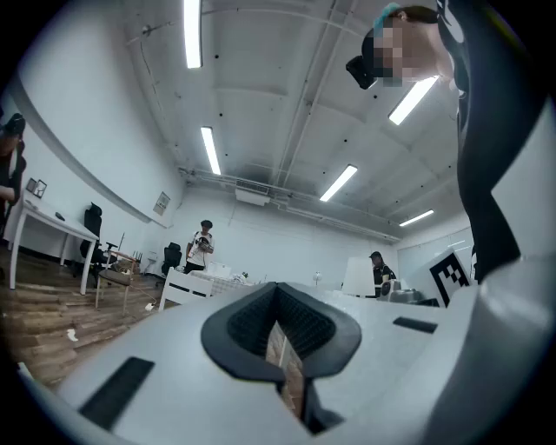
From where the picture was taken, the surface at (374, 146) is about 2.28 m away.
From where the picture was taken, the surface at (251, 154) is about 2.94 m away.
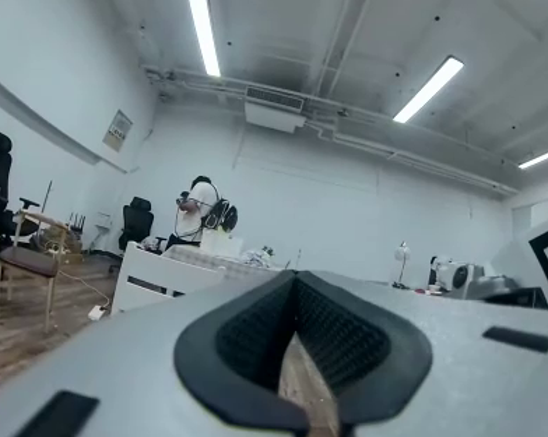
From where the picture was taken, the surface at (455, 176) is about 3.34 m away.
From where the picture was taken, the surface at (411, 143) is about 3.51 m away.
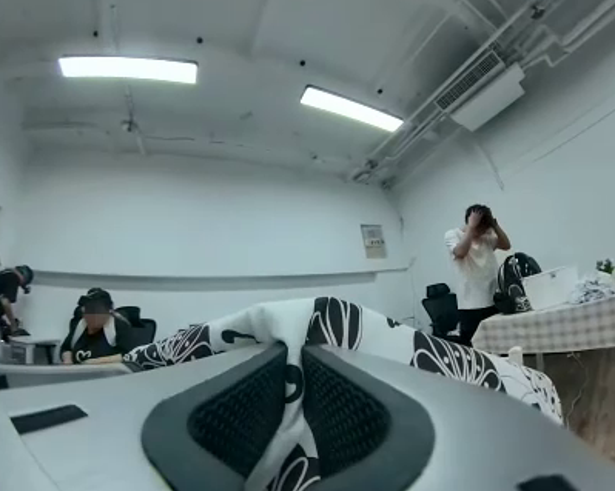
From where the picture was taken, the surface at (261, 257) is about 2.80 m away.
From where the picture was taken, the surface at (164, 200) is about 2.45 m away.
